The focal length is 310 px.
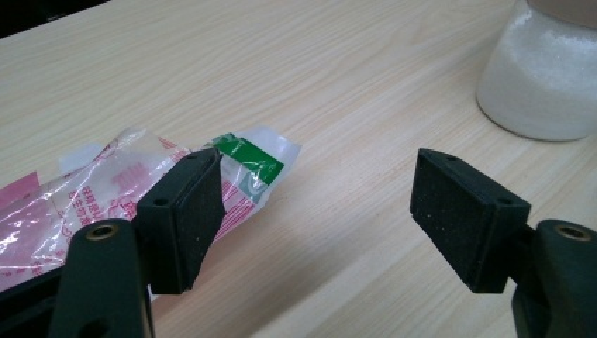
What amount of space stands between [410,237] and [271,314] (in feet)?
0.283

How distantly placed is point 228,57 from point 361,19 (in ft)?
0.471

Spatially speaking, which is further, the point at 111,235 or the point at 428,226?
the point at 428,226

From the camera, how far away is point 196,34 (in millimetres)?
335

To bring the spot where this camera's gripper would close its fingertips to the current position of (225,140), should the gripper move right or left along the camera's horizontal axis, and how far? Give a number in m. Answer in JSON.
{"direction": "left", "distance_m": 0.047}

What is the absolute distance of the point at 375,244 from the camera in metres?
0.171

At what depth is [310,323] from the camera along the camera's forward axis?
5.89 inches

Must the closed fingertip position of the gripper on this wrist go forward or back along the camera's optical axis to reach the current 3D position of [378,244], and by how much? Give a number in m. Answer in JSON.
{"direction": "forward", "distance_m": 0.057}

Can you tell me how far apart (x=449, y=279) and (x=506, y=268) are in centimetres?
9.1

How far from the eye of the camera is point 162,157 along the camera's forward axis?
0.169 metres

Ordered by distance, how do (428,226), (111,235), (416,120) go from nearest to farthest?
1. (111,235)
2. (428,226)
3. (416,120)

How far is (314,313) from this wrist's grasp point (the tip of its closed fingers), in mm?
75

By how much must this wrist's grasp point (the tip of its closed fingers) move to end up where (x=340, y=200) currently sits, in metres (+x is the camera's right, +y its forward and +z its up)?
(0.016, 0.076, -0.012)

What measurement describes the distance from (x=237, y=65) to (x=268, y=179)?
0.619 ft

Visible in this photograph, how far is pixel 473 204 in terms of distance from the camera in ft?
0.244

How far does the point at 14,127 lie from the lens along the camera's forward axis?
10.49 inches

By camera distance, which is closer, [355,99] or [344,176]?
[344,176]

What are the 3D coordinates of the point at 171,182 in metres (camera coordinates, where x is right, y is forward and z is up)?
(-0.033, 0.079, -0.003)

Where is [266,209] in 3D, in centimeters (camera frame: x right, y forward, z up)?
(-2.0, 19.1, -2.5)

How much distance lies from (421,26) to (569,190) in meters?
0.201

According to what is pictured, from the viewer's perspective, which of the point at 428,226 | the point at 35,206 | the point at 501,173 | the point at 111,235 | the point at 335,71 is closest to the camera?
the point at 111,235

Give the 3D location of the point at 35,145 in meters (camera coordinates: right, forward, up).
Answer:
(-0.216, 0.249, 0.019)

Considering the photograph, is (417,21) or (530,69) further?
(417,21)

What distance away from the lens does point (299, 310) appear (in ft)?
0.504

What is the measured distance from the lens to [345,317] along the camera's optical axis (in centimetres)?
15.0

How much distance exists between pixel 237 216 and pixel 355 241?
7.4 centimetres

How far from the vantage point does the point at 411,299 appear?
0.498 feet
